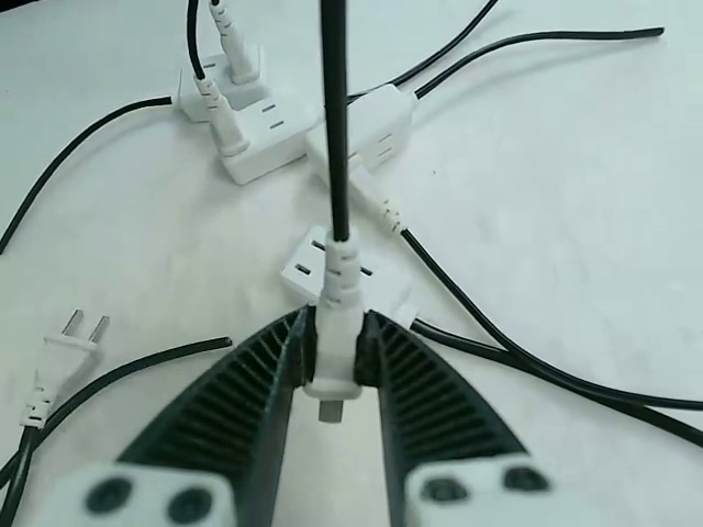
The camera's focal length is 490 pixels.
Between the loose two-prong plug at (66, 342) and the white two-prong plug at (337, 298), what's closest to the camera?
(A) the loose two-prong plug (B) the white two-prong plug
B
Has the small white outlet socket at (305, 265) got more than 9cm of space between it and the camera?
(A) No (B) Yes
B
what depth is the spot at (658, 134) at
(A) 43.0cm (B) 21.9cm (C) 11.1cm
B
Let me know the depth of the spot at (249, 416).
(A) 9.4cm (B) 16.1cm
A
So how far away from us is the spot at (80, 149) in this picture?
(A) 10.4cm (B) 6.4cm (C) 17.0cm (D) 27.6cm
D
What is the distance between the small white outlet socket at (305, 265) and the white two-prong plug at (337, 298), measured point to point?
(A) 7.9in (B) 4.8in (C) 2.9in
C
